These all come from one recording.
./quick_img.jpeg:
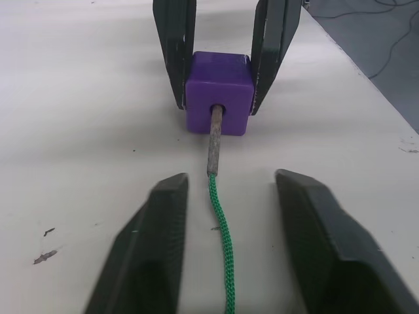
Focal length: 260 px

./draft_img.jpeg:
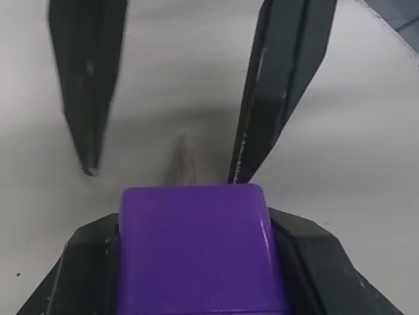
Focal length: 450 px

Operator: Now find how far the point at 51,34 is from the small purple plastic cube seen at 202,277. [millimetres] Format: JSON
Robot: {"estimate_mm": 72}
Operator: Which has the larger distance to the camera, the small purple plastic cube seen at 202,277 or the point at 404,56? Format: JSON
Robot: {"estimate": "point at 404,56"}
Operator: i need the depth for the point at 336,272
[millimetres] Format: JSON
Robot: {"estimate_mm": 71}
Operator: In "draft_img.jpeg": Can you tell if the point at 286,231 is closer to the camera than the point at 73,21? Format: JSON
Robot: {"estimate": true}
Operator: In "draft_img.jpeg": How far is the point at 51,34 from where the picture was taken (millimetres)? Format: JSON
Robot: {"estimate_mm": 108}
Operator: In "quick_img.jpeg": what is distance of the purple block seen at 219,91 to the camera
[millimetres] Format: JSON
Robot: {"estimate_mm": 108}
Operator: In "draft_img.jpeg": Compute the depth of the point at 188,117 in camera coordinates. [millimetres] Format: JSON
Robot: {"estimate_mm": 139}
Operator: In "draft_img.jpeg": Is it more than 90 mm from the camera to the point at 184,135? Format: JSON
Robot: {"estimate": true}
